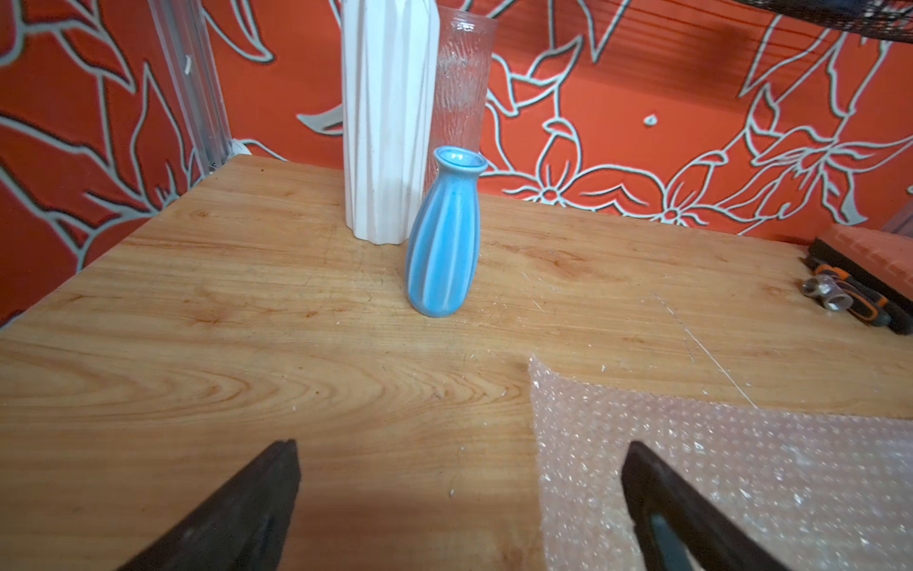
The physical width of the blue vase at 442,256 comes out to 0.052 meters.
